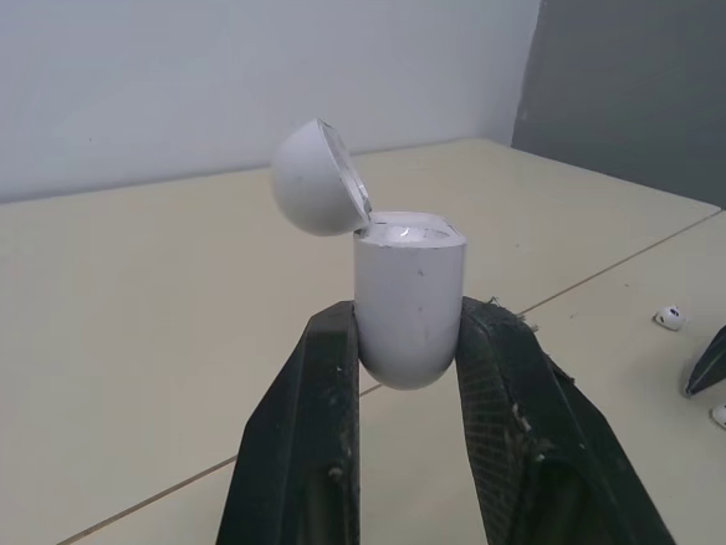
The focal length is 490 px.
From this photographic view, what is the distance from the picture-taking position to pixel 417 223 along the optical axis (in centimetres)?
8.5

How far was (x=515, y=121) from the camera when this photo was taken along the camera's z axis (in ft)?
2.900

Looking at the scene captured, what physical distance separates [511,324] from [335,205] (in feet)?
0.115

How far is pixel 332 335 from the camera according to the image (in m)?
0.077

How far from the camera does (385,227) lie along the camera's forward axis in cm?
8.5

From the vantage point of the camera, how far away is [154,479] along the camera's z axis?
0.203 metres

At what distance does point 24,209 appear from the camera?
1.443 ft

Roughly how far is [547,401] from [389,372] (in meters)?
0.029

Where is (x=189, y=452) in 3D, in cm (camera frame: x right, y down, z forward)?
(-7.7, 8.0, 21.6)

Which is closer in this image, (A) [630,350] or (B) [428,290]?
(B) [428,290]

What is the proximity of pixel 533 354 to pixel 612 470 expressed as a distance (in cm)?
1.9

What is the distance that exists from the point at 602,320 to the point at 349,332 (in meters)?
0.304

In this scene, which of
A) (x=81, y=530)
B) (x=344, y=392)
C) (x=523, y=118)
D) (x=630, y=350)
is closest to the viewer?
(x=344, y=392)

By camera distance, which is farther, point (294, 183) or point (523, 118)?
point (523, 118)

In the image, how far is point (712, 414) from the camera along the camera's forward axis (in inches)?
9.94

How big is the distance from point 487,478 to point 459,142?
0.808m

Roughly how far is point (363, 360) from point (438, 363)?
0.045 feet

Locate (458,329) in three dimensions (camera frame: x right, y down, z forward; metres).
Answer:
(0.017, 0.010, 0.086)

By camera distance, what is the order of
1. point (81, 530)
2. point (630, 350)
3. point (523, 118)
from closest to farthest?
point (81, 530), point (630, 350), point (523, 118)

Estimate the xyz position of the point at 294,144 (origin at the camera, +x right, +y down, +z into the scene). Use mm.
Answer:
(-11, -21, 81)

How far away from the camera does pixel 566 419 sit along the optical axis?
0.204 ft

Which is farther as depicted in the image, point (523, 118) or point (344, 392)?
point (523, 118)

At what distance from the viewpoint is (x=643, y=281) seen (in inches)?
15.37
